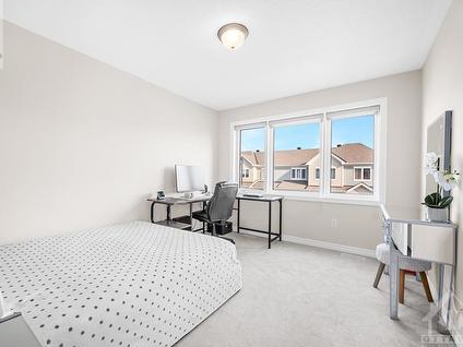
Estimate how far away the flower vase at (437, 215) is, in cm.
164.1
